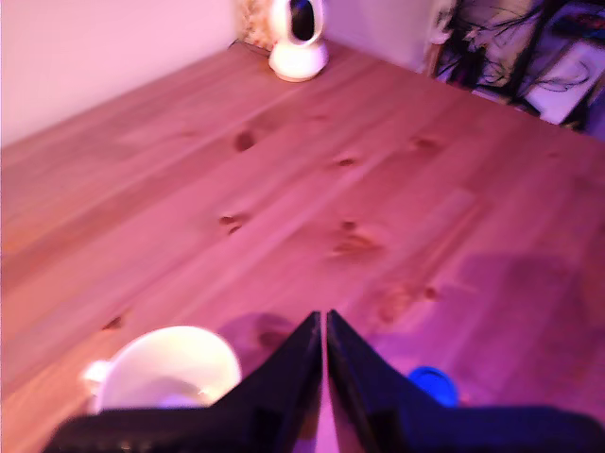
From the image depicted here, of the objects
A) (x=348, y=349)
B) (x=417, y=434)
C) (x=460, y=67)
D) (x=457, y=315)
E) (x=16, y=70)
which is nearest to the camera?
(x=417, y=434)

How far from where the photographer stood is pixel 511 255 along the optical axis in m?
0.422

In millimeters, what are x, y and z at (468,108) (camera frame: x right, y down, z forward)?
(228, -172, 600)

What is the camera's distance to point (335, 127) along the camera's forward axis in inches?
22.41

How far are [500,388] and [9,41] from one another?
2.009ft

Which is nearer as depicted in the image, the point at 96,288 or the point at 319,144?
the point at 96,288

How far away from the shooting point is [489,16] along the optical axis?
4.671 feet

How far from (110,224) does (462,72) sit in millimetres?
1200

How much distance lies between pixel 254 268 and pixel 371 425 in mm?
348

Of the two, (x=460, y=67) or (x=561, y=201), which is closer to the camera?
(x=561, y=201)

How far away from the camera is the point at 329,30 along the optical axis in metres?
0.918

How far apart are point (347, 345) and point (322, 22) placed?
619mm

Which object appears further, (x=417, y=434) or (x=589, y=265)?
(x=589, y=265)

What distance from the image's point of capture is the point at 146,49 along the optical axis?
619 millimetres

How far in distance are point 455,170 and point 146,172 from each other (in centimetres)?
36.6

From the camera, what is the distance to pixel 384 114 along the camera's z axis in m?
0.591

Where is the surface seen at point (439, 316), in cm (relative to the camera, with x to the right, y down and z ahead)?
(11.7, 7.5, 37.4)

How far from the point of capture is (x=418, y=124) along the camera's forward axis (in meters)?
0.575

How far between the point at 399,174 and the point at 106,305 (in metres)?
0.341

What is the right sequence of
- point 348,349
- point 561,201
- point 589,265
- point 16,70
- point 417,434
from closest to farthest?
point 417,434 < point 348,349 < point 589,265 < point 561,201 < point 16,70

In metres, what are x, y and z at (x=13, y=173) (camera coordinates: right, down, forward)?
(-0.342, -0.068, 0.503)

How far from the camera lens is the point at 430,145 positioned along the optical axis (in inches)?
21.36

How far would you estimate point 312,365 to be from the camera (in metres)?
0.096
